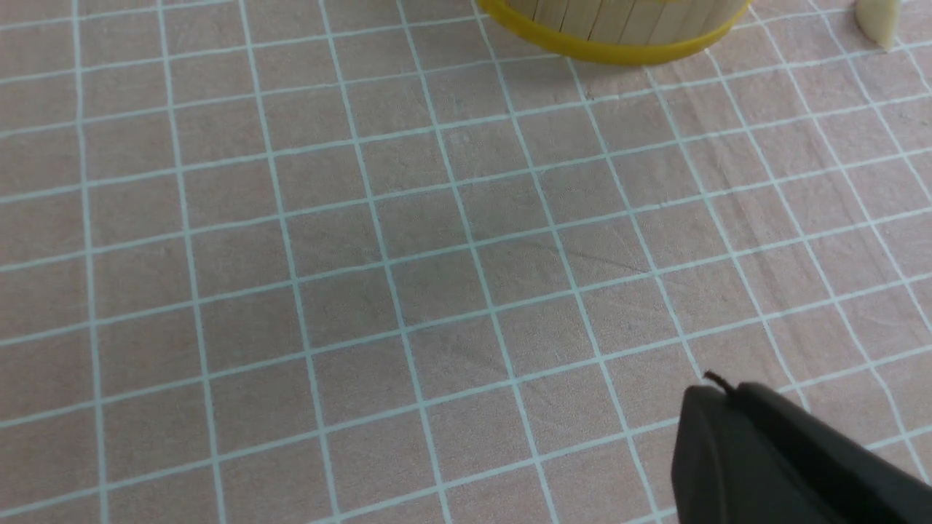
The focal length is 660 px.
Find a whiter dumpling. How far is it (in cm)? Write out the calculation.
Pixel: (882, 26)
Endpoints: (858, 25), (897, 25)
Apparent size = 897 - 858 = 39 px
Actual size ~ 2.8 cm
Depth = focal length * actual size / apparent size = 660 * 2.8 / 39 = 47.4 cm
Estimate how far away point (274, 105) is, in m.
0.38
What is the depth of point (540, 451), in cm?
32.0
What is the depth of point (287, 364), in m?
0.32
